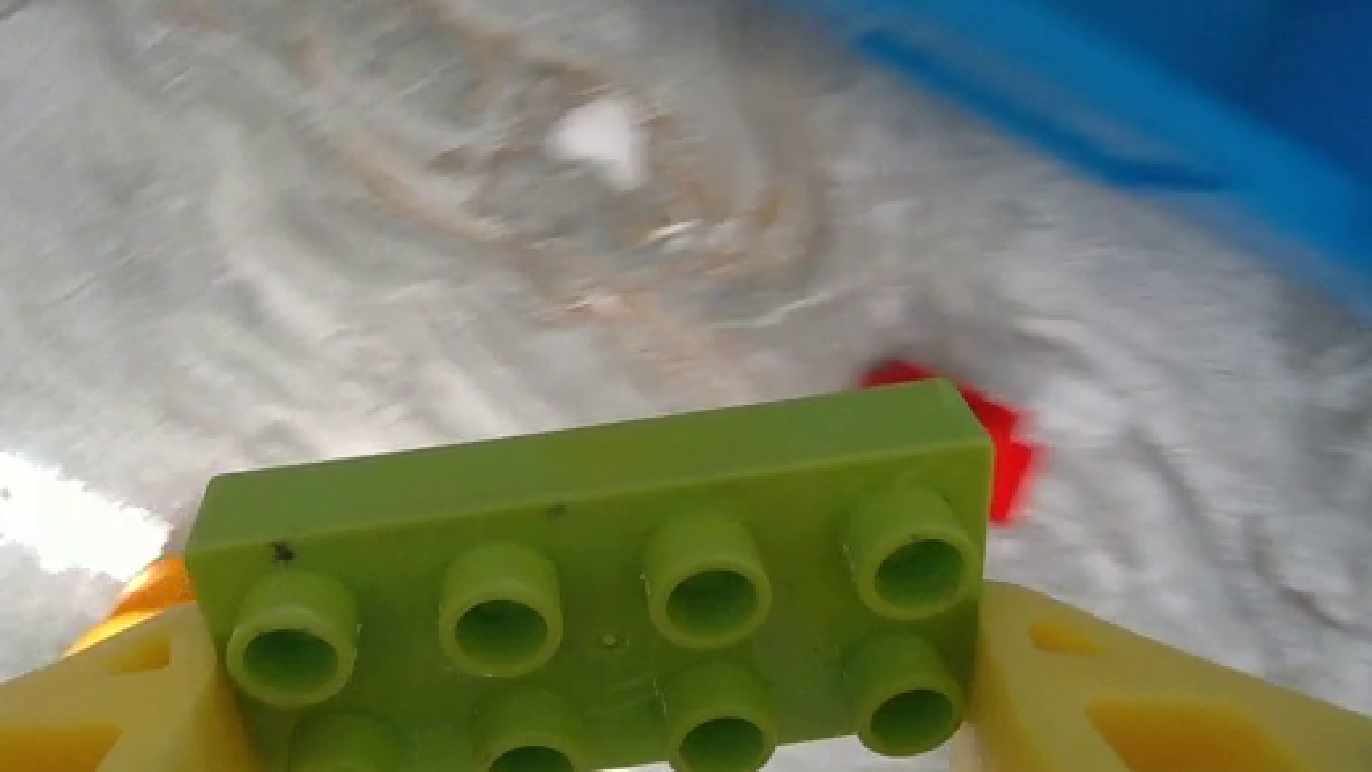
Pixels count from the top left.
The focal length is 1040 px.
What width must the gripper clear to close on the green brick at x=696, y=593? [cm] 3.0 centimeters
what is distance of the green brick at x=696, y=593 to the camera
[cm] 8.2 centimeters
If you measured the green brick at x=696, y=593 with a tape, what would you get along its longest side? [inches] 2.3 inches
